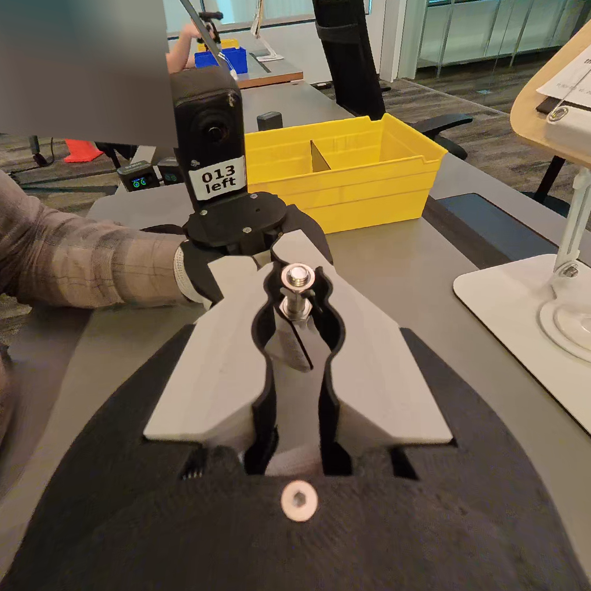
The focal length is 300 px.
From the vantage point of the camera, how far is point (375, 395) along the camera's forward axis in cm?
7.2

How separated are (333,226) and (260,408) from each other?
405mm

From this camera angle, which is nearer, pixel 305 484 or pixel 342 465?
pixel 305 484

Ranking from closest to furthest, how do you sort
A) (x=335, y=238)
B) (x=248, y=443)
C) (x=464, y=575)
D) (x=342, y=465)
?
(x=464, y=575) → (x=248, y=443) → (x=342, y=465) → (x=335, y=238)

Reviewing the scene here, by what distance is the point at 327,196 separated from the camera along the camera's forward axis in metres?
0.408

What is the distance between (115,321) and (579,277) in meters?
0.551

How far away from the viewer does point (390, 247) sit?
0.421 meters

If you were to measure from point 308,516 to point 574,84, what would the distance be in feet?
1.199

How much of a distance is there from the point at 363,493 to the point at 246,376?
38 mm

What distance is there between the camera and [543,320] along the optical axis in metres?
0.297

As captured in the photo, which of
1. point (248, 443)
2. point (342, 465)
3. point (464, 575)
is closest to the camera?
point (464, 575)

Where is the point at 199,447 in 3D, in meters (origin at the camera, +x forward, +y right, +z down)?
(0.062, -0.020, 0.032)

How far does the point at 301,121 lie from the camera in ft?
3.483

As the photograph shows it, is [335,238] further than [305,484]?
Yes

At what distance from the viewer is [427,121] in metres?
1.127

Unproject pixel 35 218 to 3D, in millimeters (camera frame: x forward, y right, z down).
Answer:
(337, -293, -87)

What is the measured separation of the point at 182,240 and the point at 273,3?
5.287 meters

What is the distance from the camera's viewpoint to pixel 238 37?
402.9 centimetres

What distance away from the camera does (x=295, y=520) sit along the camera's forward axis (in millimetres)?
47

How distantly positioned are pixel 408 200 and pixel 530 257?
17.2cm

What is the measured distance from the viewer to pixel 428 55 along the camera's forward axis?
4.369 m

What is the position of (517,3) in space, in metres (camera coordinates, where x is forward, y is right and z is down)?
(4.024, 3.010, -3.968)

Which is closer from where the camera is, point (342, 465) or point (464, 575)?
point (464, 575)
